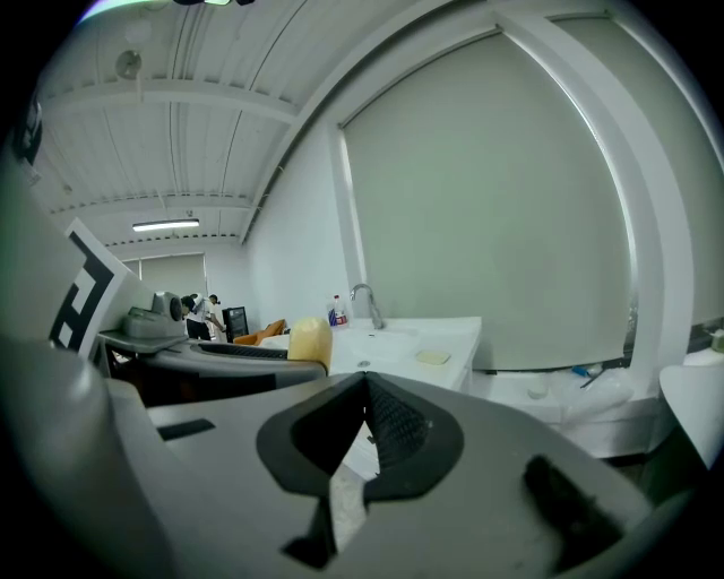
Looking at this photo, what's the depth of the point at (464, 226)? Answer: 77.8 cm.
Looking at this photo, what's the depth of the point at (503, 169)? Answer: 58.8 cm.
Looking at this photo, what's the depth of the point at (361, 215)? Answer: 122.8 cm.
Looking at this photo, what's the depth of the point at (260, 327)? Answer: 327.9 cm.
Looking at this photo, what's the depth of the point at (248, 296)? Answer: 362.2 cm.
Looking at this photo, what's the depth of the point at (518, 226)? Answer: 60.4 cm.
